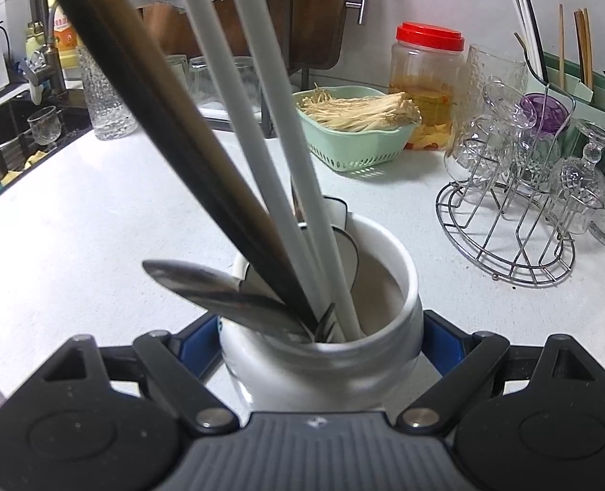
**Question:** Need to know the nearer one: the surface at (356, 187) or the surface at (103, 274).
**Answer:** The surface at (103, 274)

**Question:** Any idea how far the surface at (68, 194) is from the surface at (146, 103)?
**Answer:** Roughly 412 millimeters

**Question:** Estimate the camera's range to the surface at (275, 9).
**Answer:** Roughly 396 millimeters

